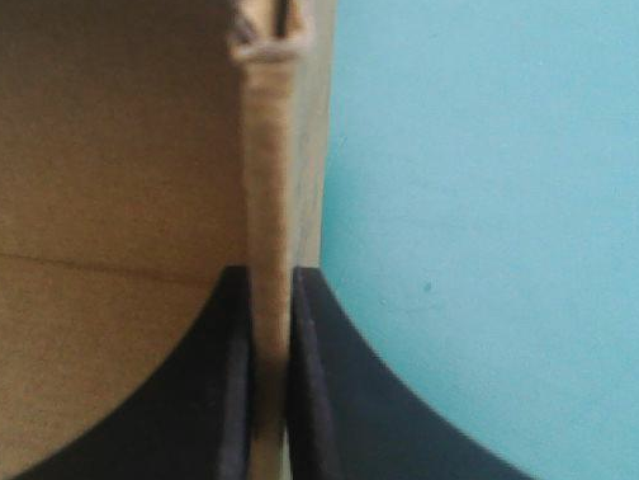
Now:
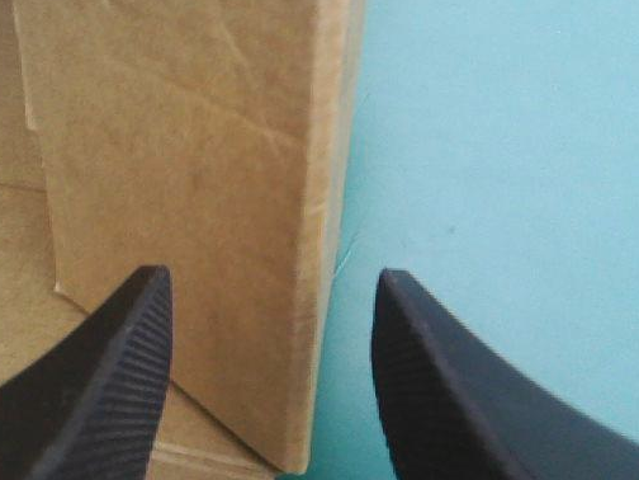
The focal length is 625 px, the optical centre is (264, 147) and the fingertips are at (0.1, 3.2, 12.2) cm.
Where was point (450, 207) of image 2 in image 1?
[428, 260]
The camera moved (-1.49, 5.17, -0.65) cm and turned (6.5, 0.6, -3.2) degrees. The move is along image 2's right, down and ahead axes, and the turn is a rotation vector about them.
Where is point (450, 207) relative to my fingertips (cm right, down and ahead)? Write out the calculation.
In image 1: (428, 260)
Lens distortion: small
Corrected for the turn = (428, 260) rotated by (-6.5, -0.6, 3.2) degrees = (417, 344)
Disparity in y = 344 - 207 = 137 px
Pixels from centre = 344 - 147 = 197 px
Depth = (focal length × move down - pixels from centre × move ahead) / disparity = (625 × 5.17 - 197 × (-0.65)) / 137 = (3231.25 - (-128.05)) / 137 = 3359.3 / 137 = 24.5 cm
Right of the camera = (x - centre x) × depth / focal length = (450 - 264) × 24.5 / 625 = 7.3 cm
Down from the camera = (y - centre y) × depth / focal length = (207 - 147) × 24.5 / 625 = 2.4 cm
From the fingertips = (right, down, depth) - fingertips = (7.3, 2.4, 24.5) - (0.1, 3.2, 12.2) = (7.2, -0.8, 12.3) cm
Between the fingers? no
